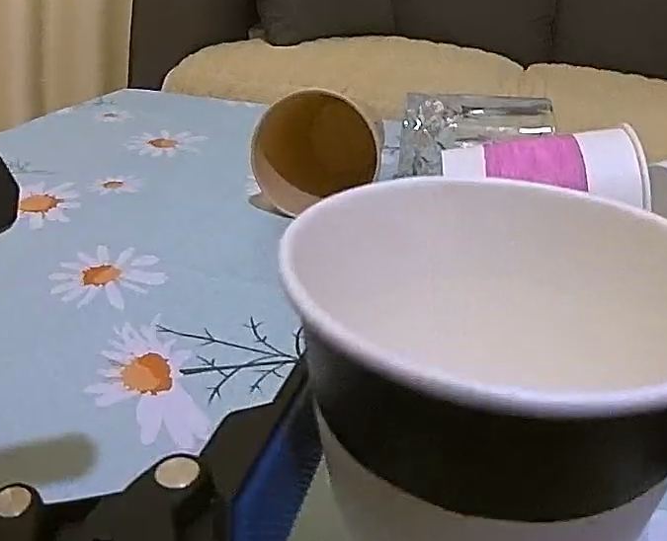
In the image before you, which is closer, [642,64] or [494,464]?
[494,464]

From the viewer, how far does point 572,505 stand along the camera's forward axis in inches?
2.69

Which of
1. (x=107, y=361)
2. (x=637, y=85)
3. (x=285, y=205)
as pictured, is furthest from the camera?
(x=637, y=85)

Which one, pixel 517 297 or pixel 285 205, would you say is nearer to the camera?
pixel 517 297

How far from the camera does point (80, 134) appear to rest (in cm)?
45.2

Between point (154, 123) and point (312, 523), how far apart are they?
41.2 centimetres

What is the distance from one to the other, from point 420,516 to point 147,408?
0.440 ft

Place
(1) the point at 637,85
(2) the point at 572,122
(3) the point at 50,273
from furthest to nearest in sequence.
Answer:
(1) the point at 637,85 → (2) the point at 572,122 → (3) the point at 50,273

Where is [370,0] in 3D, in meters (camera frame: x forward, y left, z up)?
(1.135, -0.054, 0.537)

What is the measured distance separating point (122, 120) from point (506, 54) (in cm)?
97.0

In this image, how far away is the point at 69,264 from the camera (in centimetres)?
27.1

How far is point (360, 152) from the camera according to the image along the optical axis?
33.2 centimetres

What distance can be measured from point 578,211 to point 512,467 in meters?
0.066

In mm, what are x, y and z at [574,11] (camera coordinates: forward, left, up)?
(1158, -506, 567)

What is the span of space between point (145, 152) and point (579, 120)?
0.627 meters

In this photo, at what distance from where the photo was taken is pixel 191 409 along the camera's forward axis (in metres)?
0.192

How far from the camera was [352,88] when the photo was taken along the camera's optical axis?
34.67 inches

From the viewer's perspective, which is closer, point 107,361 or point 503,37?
point 107,361

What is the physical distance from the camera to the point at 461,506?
0.072 meters

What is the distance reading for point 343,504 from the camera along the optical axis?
9.9 cm

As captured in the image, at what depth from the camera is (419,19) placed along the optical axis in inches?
47.83

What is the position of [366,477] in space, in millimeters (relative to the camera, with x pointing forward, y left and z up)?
(83, -3, -29)

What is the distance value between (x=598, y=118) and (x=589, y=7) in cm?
51.5
